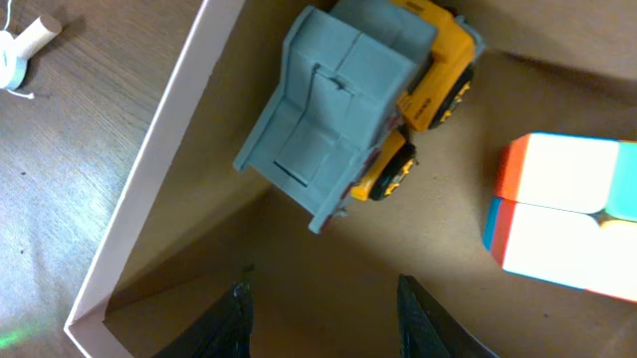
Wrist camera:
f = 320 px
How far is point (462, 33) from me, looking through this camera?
12.8cm
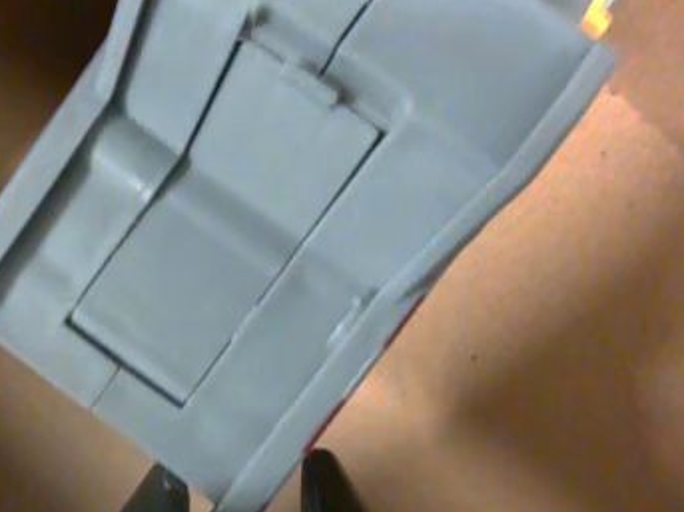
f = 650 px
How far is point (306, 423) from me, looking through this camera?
8.0cm
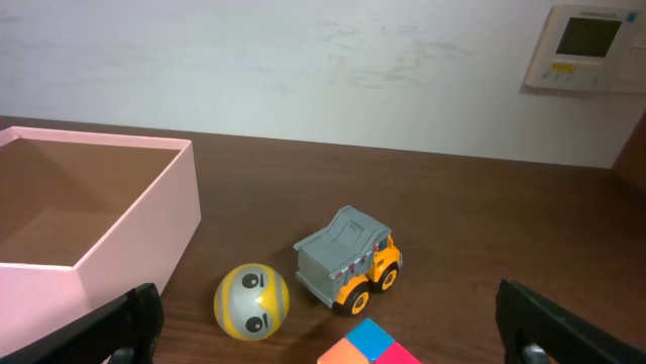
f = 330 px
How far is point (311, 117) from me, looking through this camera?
60.8cm
